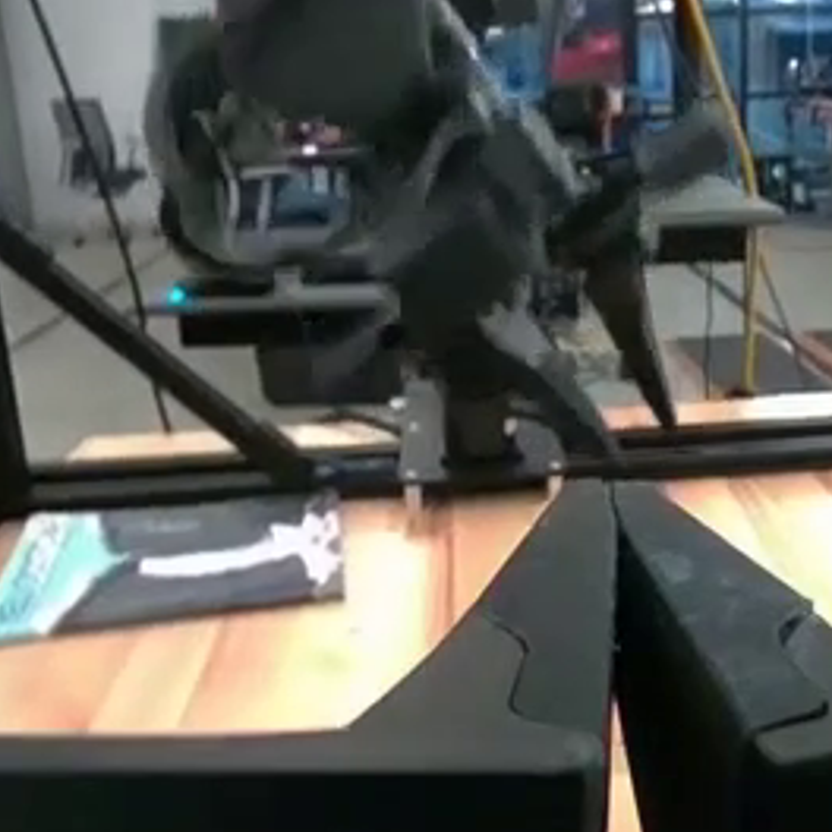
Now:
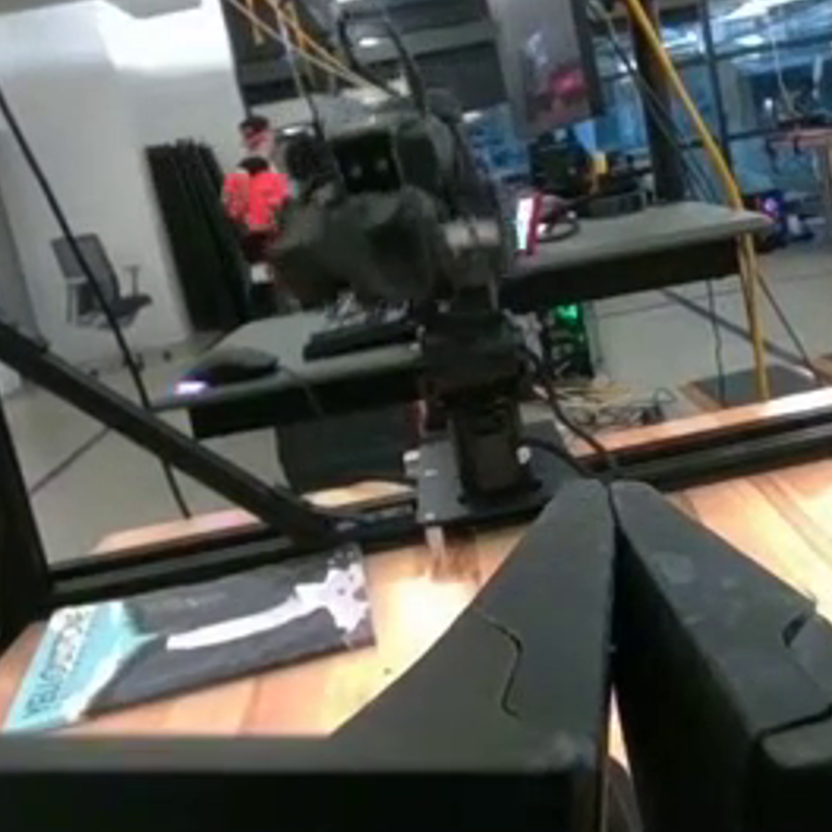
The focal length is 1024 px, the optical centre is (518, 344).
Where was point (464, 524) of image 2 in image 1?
[443, 487]
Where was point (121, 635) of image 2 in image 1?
[95, 551]
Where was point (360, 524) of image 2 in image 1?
[340, 471]
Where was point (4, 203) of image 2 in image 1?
[8, 54]
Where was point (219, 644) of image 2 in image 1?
[190, 576]
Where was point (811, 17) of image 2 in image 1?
out of view
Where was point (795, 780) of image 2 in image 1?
on the gripper
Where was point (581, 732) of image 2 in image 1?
on the gripper
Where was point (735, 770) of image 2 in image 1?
on the gripper
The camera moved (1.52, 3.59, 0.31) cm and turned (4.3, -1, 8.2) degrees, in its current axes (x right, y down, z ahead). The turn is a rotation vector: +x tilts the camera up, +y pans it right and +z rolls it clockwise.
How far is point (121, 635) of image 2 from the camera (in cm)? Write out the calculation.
Same point in image 1: (95, 551)
Lens distortion: small
Corrected for the turn = (95, 551) rotated by (-4.3, 1, -8.2) degrees = (147, 689)
Disparity in y = 689 - 635 = 54 px
Pixels from centre = 689 - 344 = 345 px
Depth = (focal length * move down - pixels from centre * move ahead) / disparity = (1024 * 3.59 - 345 * 0.31) / 54 = (3676.16 - 106.95) / 54 = 3569.21 / 54 = 66.1 cm
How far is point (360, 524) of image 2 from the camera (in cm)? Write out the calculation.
Same point in image 1: (340, 471)
Lens distortion: small
Corrected for the turn = (340, 471) rotated by (-4.3, 1, -8.2) degrees = (382, 572)
Disparity in y = 572 - 524 = 48 px
Pixels from centre = 572 - 344 = 228 px
Depth = (focal length * move down - pixels from centre * move ahead) / disparity = (1024 * 3.59 - 228 * 0.31) / 48 = (3676.16 - 70.68) / 48 = 3605.48 / 48 = 75.1 cm
